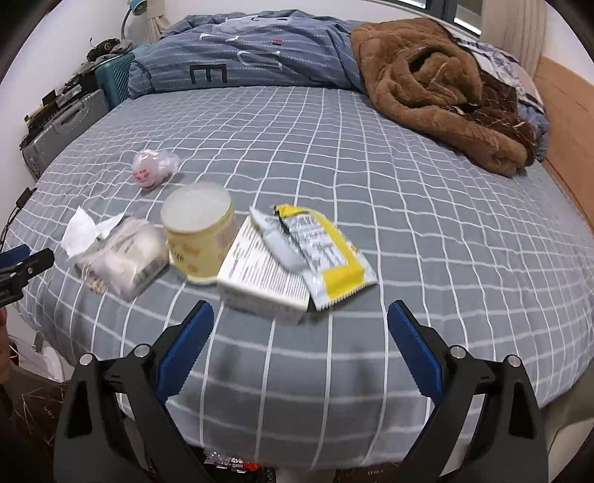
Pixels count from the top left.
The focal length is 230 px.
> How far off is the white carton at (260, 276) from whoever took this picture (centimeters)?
16.4 cm, roughly.
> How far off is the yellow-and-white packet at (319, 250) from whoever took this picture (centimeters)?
17.9 cm, roughly.
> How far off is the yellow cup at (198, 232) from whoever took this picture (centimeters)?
16.5 cm, roughly.
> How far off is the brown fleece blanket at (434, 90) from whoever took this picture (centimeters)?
45.4 cm, roughly.
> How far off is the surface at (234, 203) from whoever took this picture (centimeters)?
27.3 cm, roughly.
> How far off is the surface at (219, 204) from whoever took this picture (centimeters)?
18.4 cm, roughly.
